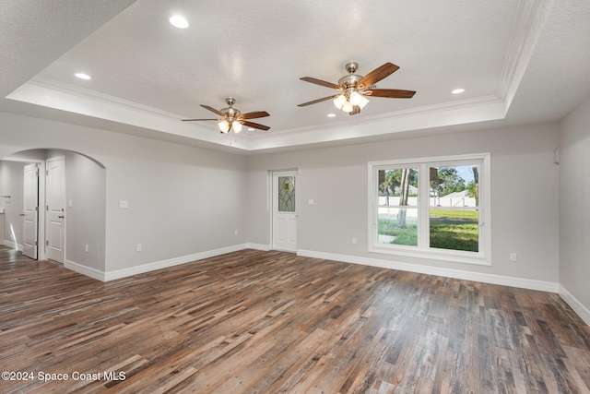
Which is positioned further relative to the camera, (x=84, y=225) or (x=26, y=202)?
(x=26, y=202)

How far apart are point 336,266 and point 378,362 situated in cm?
312

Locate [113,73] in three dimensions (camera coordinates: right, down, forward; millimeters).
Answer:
(-2046, -1395, 3031)

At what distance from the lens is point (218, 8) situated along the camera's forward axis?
202 cm

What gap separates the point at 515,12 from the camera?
80.2 inches

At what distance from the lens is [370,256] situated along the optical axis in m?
5.45

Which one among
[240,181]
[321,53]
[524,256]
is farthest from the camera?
[240,181]

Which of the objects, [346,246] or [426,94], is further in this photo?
[346,246]

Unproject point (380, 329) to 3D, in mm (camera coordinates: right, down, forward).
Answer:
(890, 1386, 2803)

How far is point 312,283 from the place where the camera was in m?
4.29

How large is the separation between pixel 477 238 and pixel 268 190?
458 cm

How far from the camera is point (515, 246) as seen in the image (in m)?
4.19

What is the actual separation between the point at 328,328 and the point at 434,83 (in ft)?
10.4

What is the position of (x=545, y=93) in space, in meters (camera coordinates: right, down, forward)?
(2.71, -1.12, 2.91)

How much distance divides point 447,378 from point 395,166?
3883mm

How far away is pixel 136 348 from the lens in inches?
95.7

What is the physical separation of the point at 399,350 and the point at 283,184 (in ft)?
16.4

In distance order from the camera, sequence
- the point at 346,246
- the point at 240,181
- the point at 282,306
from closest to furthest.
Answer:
the point at 282,306 < the point at 346,246 < the point at 240,181

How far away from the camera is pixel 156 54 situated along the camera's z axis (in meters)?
2.66

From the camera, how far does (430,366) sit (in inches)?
86.3

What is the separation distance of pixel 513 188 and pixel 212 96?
4.77m

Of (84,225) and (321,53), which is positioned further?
(84,225)

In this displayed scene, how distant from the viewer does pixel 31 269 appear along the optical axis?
5.04 meters
